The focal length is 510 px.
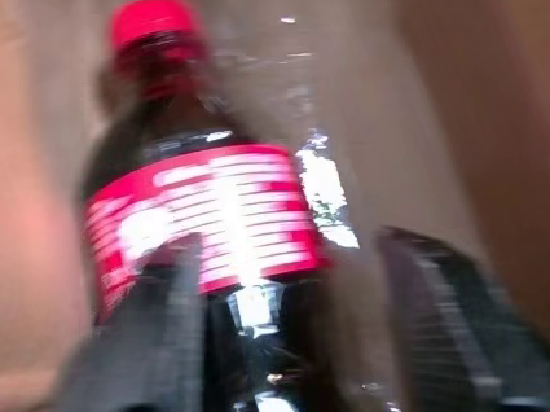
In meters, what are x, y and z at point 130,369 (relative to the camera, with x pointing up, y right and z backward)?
(-0.021, -0.018, -0.063)

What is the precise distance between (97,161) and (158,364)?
0.173 feet

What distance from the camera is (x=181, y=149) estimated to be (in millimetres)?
118

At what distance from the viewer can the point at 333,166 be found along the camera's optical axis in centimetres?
14.4

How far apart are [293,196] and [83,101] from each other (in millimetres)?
80

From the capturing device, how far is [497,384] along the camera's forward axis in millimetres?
62

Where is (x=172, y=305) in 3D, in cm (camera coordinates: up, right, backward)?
(-1.4, -1.5, -7.2)

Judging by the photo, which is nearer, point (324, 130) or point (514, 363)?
point (514, 363)

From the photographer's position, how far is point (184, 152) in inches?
4.63

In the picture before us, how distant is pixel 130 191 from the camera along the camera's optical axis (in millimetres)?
113

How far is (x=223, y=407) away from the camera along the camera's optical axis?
9.2cm

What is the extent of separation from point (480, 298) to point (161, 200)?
0.221 feet

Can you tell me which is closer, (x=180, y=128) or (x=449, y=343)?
(x=449, y=343)

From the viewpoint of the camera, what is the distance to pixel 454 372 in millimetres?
68

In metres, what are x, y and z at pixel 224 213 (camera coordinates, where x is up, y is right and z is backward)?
(-0.002, -0.011, -0.110)

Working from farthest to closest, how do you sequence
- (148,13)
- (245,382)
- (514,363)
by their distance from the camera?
(148,13)
(245,382)
(514,363)

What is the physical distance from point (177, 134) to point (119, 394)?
0.200ft

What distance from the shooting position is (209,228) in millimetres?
108

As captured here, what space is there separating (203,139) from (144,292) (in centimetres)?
4.7

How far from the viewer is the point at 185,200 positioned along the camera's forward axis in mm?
111

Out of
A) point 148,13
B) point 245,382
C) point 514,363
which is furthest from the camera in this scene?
point 148,13

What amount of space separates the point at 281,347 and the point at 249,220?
0.028 metres

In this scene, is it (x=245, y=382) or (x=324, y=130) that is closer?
(x=245, y=382)
